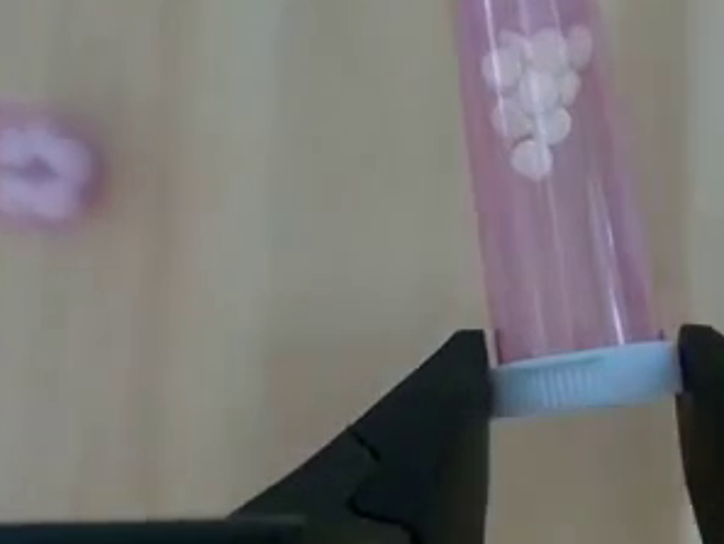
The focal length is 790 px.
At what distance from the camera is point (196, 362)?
0.159 metres

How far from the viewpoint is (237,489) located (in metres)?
0.156

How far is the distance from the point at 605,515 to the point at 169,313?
9.0cm

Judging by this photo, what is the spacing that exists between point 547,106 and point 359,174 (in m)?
0.056

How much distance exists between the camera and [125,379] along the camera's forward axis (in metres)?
0.163

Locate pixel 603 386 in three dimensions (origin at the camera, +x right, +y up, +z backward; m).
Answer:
(0.028, -0.013, -0.089)

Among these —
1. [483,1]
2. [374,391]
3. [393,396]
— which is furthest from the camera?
[374,391]

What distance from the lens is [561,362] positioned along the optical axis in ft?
0.300

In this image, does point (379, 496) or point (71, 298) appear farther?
point (71, 298)

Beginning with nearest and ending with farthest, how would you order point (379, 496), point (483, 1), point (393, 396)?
point (379, 496) < point (393, 396) < point (483, 1)

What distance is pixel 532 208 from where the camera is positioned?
9.9cm

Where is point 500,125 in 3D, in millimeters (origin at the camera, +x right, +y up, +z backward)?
(19, 20, -104)

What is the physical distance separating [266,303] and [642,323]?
0.262ft

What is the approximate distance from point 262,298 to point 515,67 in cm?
7.3

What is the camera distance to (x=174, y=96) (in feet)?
0.530

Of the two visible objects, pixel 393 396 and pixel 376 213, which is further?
pixel 376 213

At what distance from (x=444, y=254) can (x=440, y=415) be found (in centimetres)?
7.1

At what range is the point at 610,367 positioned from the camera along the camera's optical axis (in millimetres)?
89

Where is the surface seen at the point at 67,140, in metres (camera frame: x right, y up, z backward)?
(-0.056, 0.026, -0.163)

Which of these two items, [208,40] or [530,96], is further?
[208,40]

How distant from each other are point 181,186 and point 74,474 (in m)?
0.059

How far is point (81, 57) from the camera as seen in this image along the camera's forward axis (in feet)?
0.547

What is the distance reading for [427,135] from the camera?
0.487ft
